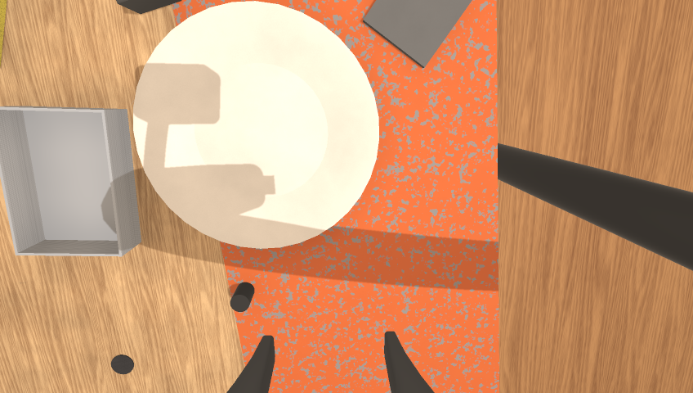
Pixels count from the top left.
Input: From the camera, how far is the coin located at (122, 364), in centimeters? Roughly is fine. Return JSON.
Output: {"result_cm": 41}
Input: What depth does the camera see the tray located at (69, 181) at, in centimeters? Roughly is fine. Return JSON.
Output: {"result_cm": 36}
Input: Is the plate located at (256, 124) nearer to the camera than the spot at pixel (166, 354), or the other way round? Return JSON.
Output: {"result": "plate located at (256, 124)"}
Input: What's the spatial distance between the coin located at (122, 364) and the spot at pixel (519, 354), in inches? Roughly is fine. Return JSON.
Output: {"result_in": 56}
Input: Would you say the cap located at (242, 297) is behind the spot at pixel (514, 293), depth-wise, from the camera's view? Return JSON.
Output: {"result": false}
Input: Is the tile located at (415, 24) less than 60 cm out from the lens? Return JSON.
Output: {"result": true}
